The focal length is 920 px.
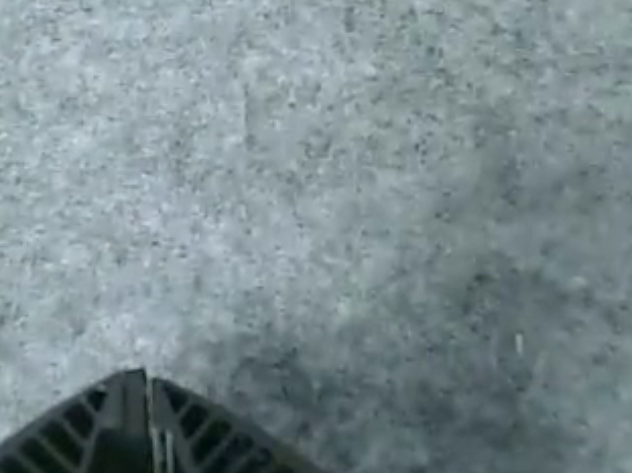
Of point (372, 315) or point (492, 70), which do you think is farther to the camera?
point (492, 70)

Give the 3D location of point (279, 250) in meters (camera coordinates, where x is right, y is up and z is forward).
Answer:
(-0.007, -0.003, 0.180)

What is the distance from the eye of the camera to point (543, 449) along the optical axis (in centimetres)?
16.8

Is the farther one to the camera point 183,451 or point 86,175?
point 86,175

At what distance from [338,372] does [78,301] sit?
5.1cm

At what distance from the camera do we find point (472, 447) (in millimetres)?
168

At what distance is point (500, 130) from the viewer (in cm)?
19.2

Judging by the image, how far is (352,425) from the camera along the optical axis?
0.550ft

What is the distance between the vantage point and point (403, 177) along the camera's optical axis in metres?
0.187

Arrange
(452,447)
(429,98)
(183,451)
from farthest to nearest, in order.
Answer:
1. (429,98)
2. (452,447)
3. (183,451)

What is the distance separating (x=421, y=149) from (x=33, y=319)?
0.084 meters

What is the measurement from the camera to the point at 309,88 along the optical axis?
19.4 cm

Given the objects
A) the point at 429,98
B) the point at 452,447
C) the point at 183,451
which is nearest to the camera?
the point at 183,451

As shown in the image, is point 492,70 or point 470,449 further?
point 492,70

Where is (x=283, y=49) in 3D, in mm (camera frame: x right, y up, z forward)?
(-7, 40, 197)

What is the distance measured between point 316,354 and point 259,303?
15 mm

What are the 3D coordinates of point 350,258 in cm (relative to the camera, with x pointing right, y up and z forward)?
(0.7, -0.4, 18.0)

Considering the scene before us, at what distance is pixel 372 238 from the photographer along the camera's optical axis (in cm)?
18.2

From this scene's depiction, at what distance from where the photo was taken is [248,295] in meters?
0.176

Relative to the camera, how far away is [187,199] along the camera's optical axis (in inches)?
7.19

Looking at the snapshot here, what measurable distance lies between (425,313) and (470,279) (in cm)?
1.1

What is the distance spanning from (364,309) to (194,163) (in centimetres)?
4.6

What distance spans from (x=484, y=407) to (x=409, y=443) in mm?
15
